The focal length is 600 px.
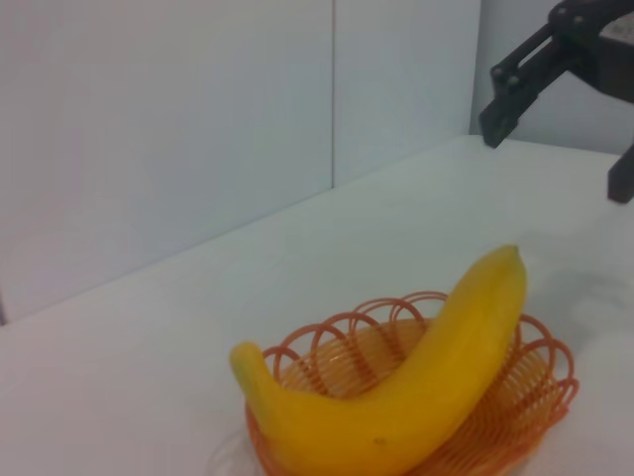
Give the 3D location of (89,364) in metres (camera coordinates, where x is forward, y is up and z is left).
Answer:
(0.384, -0.078, 0.139)

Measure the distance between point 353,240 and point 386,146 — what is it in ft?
0.810

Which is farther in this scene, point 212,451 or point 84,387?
point 84,387

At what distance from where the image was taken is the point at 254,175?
587 millimetres

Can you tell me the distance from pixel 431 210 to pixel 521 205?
0.098m

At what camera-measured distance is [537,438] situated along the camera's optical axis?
28.2 centimetres

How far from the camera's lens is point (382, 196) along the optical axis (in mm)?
678

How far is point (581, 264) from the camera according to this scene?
1.681 feet

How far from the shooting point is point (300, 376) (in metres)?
0.319

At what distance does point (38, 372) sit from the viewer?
37.7 cm

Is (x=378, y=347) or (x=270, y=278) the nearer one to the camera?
(x=378, y=347)

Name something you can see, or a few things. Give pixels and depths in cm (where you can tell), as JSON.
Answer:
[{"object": "basket", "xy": [539, 381], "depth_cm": 32.1}, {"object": "white wall", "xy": [198, 119], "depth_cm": 51.3}, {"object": "banana", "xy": [415, 387]}]

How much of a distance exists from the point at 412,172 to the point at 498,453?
1.699 ft

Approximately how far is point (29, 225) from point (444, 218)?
383mm

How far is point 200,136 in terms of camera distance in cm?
52.0

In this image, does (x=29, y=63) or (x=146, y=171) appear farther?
(x=146, y=171)

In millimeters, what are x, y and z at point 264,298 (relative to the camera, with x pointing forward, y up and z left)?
(460, -44, 35)

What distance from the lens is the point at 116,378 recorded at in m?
0.370
